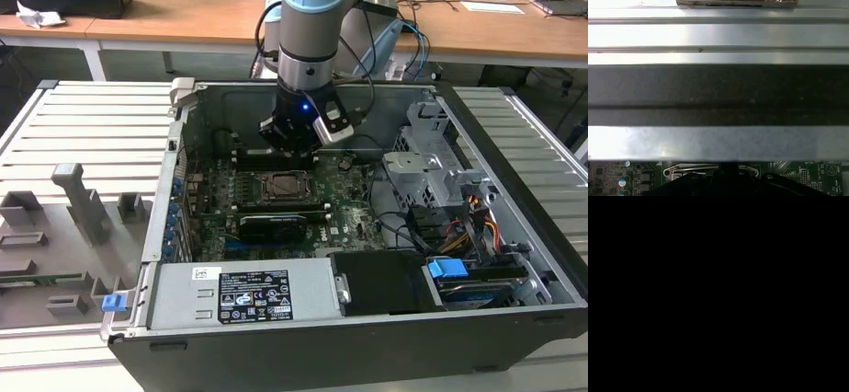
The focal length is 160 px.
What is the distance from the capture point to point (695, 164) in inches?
6.84

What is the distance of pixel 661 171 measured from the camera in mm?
175

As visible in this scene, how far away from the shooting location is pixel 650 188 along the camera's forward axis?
6.66 inches

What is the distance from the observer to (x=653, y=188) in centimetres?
17.3

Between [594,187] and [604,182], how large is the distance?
11 mm

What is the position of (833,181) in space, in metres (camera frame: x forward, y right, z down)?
(0.174, 0.126, 0.089)

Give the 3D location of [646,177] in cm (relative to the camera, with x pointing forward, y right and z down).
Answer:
(16.8, -7.4, 8.1)

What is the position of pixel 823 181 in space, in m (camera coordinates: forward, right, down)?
(0.174, 0.115, 0.089)

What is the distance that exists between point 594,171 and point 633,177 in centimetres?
4.4

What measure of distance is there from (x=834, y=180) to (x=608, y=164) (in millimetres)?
248

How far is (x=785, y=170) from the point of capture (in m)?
0.17

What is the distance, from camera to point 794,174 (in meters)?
0.17

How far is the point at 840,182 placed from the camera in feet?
0.57

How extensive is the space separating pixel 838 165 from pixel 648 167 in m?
0.21

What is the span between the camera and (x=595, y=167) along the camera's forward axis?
175 millimetres

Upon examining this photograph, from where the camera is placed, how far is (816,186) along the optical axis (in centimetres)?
17.4
